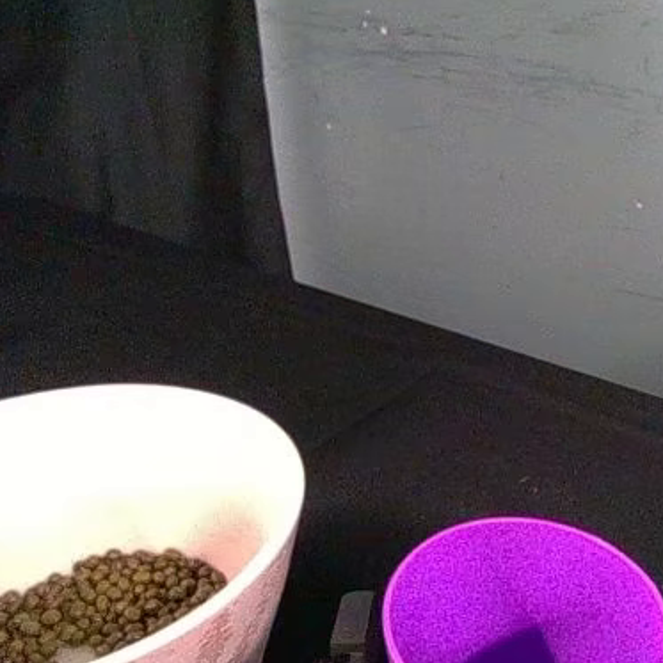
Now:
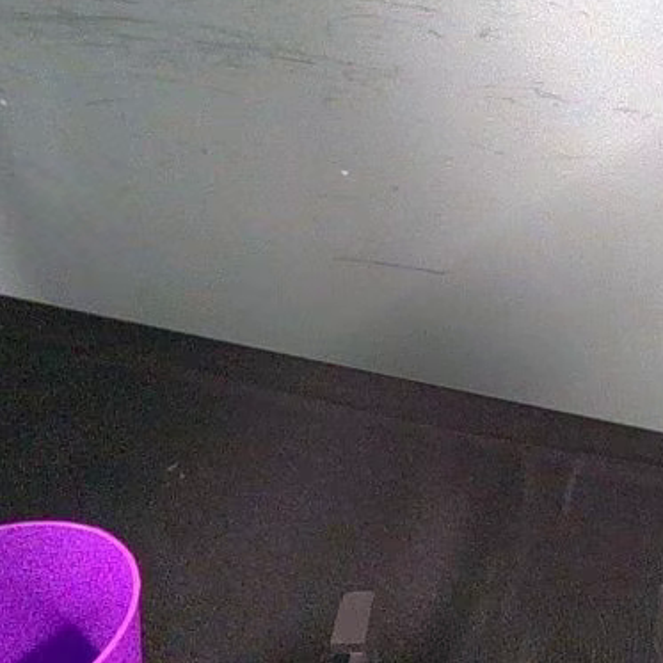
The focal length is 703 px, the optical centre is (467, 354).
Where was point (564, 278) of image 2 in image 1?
out of view
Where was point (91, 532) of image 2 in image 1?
[584, 538]
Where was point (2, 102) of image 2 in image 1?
[328, 125]
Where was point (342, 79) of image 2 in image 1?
[652, 112]
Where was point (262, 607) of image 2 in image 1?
hidden
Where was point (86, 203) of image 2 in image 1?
[383, 218]
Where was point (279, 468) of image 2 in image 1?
[626, 493]
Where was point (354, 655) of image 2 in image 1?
on the gripper
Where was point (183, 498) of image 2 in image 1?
[537, 508]
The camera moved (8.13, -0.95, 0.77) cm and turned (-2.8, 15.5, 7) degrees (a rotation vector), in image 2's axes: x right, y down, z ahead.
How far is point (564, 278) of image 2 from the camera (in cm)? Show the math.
Match in image 1: out of view, so can't triangulate
Depth ≈ 68.3 cm
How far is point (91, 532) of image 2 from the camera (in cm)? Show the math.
Match in image 1: (584, 538)
Lens distortion: small
With the camera's turn undone = (584, 538) rotated by (2.8, -15.5, -7) degrees = (412, 496)
Disparity in x = 412 - 91 = 321 px
Pixels from centre = 412 - 467 = -55 px
Depth = (focal length * move right - pixels from centre * move ahead) / disparity = (703 * 8.13 - (-55) * 0.77) / 321 = (5715.39 - (-42.35)) / 321 = 5757.74 / 321 = 17.9 cm
